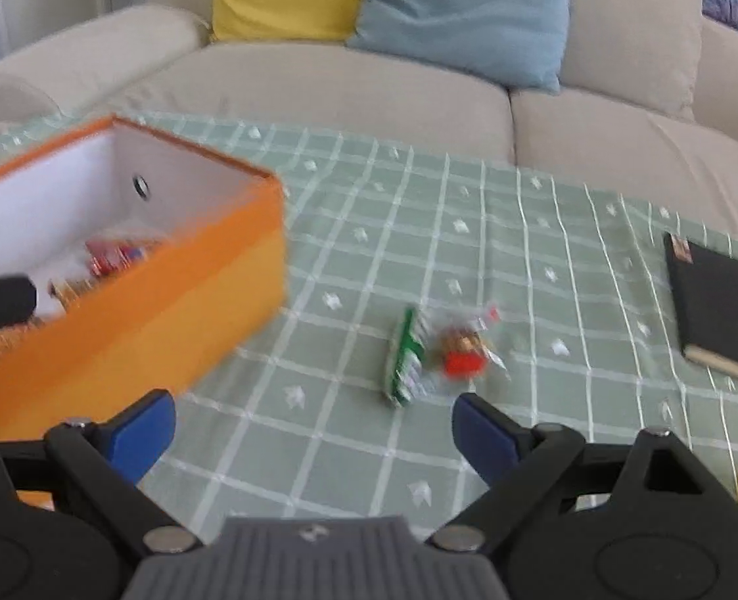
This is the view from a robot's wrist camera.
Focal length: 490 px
depth order the spot at (272, 459) vs the spot at (158, 120) - farther ... The spot at (158, 120).
far object the spot at (682, 206) vs the spot at (562, 126) ... The spot at (562, 126).
the spot at (495, 6) or the spot at (81, 478) nearer camera ... The spot at (81, 478).
the spot at (103, 4) camera depth ... 229.4 cm.
the spot at (682, 206) to the spot at (81, 478) dist ... 75.1 cm.
